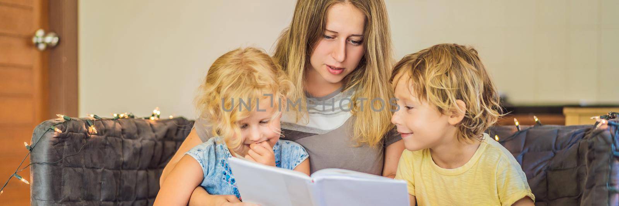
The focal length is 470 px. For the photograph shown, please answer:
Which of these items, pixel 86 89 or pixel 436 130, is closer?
pixel 436 130

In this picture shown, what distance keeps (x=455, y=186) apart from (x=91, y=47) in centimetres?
226

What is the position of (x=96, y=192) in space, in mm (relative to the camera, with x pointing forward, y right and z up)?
(1361, -618, -259)

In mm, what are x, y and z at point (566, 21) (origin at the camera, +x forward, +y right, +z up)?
(2670, 1461, 467)

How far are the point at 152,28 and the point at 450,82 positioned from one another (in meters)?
1.90

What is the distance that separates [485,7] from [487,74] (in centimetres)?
158

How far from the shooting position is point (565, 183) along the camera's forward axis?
4.18 feet

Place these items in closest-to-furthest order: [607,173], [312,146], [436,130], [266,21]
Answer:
[607,173] < [436,130] < [312,146] < [266,21]

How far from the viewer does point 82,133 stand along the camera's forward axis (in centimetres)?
132

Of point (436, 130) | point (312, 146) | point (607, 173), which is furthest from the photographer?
point (312, 146)

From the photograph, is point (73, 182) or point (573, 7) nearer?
point (73, 182)

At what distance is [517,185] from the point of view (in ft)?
3.70

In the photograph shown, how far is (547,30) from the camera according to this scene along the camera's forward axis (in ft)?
8.75

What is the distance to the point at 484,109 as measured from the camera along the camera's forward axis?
119 cm

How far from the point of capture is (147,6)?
8.46ft

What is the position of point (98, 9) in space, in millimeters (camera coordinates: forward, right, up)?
(2668, -1198, 530)

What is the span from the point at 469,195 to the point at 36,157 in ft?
3.69

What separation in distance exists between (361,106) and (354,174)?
1.76ft

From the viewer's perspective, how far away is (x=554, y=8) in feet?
8.70

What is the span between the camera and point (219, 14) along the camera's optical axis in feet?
8.05

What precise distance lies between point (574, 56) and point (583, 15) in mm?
232

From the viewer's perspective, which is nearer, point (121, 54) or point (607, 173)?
point (607, 173)

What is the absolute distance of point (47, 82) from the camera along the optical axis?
2.58m
